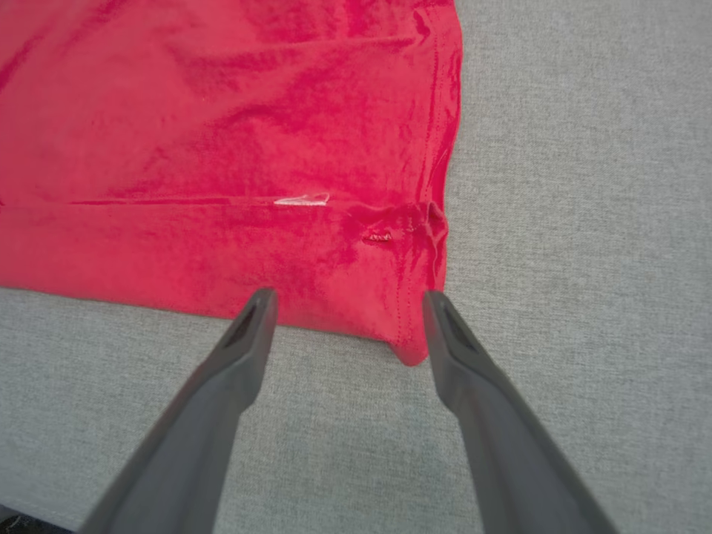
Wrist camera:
Let me know the depth of the surface at column 178, row 116.
About 8.6 in.

Let me know the depth of the surface at column 564, row 412.
About 6.6 in.

Let me know the depth of the surface at column 656, row 403.
About 6.5 in.

Let me know the depth of the surface at column 71, row 409.
About 7.4 in.

